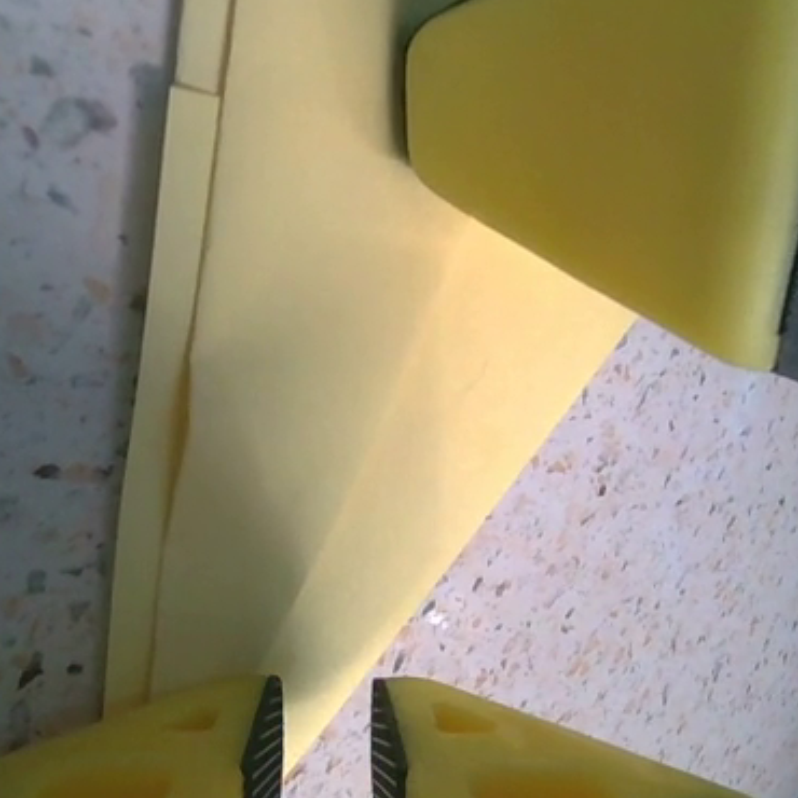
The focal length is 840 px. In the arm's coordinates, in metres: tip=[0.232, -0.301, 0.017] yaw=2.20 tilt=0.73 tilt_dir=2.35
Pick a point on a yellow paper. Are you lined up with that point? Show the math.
Yellow paper: pixel (387, 354)
Going straight down, the gripper lands at: (280, 681)
Offset right in the picture ~ 0.015 m
Offset up in the picture ~ 0.037 m
Picture right, in the arm's axes = (cos(yaw), sin(yaw)) = (cos(2.20), sin(2.20)) = (-0.589, 0.808)
Picture up, in the arm's axes = (-sin(yaw), cos(yaw)) = (-0.808, -0.589)
Move = offset right * picture right + offset up * picture up = 0.015 * (-0.589, 0.808) + 0.037 * (-0.808, -0.589) = (-0.039, -0.010) m
New position = tip + move = (0.232, -0.301) + (-0.039, -0.010) = (0.193, -0.311) m
Distance to move = sqrt((-0.039)**2 + (-0.010)**2) = 0.040 m
Lined up (within 0.02 m)? 0.040 >= 0.02, so no
